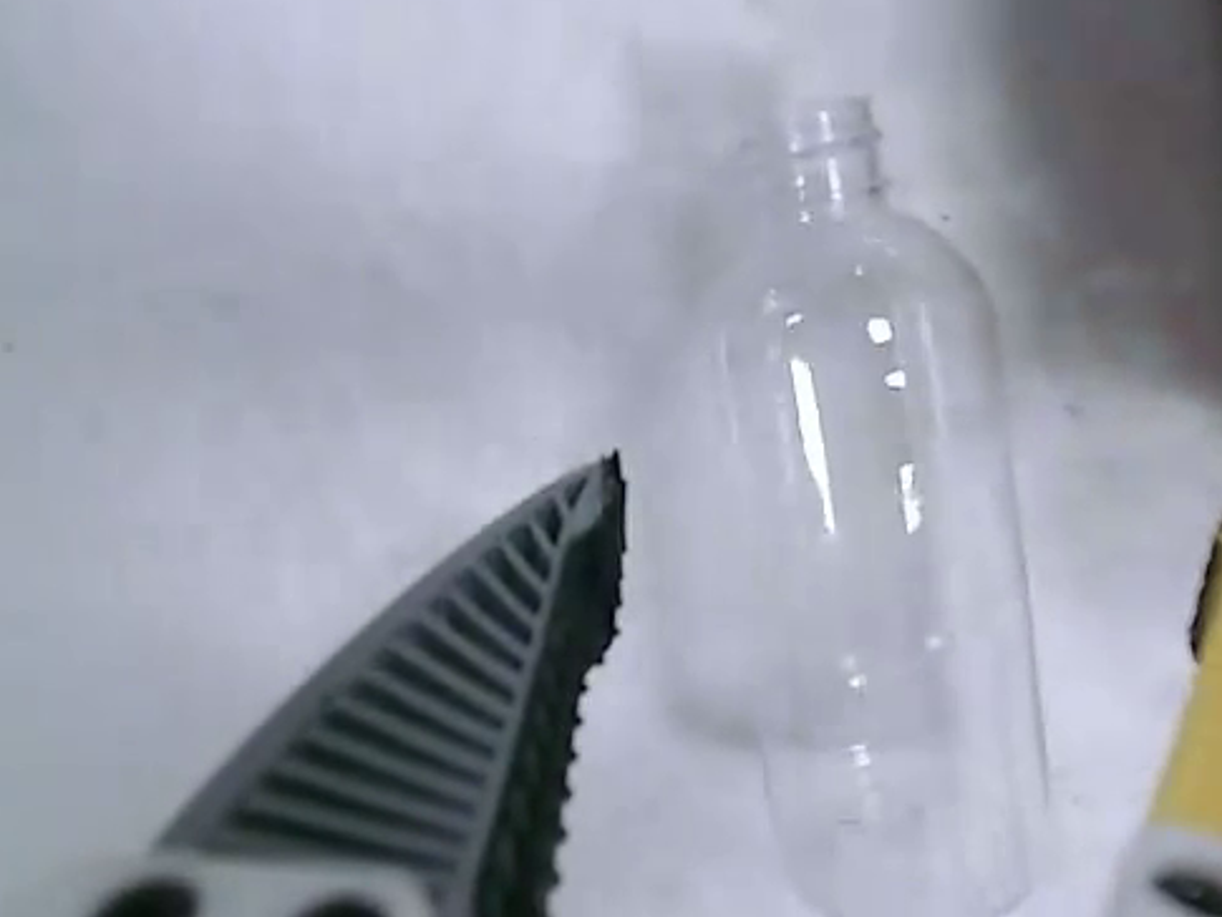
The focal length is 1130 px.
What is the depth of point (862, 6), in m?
0.165
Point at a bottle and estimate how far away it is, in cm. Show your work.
Position in the image: (837, 560)
Opposite edges: (665, 537), (1013, 500)
Apparent span = sqrt((1013 - 665)^2 + (537 - 500)^2) = 350 px
Actual span ≈ 5.6 cm
Distance from the camera = focal length * actual span / apparent span = 1130 * 5.6 / 350 = 18.1 cm
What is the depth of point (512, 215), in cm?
17.7
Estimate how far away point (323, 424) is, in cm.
18.8
